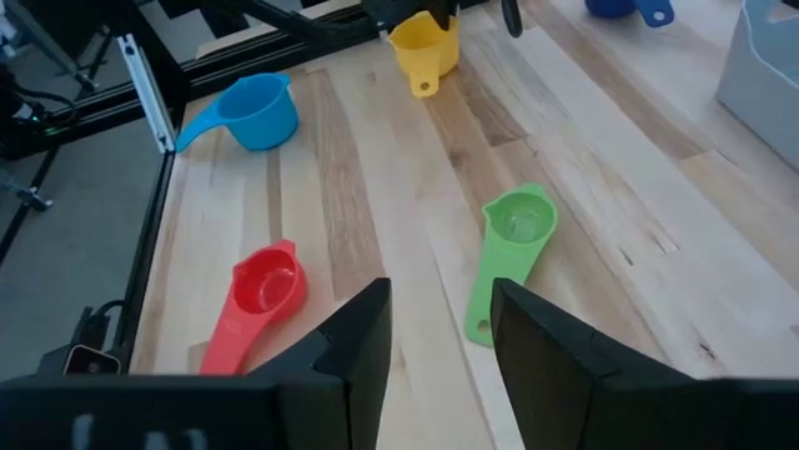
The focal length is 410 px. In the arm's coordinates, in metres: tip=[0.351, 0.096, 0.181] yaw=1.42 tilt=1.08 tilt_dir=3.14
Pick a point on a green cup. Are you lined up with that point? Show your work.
Green cup: at (514, 244)
Where the gripper would land if it went straight down: (505, 449)
Error right in the picture: about 0.030 m
Error up in the picture: about 0.131 m
Picture right, in the arm's axes = (cos(yaw), sin(yaw)) = (cos(1.42), sin(1.42)) = (0.150, 0.989)
Picture up, in the arm's axes = (-sin(yaw), cos(yaw)) = (-0.989, 0.150)
Move = error right * picture right + error up * picture up = 0.030 * (0.150, 0.989) + 0.131 * (-0.989, 0.150) = (-0.125, 0.049) m
New position = tip + move = (0.351, 0.096) + (-0.125, 0.049) = (0.226, 0.145) m
Distance to move = sqrt((-0.125)^2 + 0.049^2) = 0.134 m
Lined up (within 0.02 m)? 0.134 >= 0.02, so no
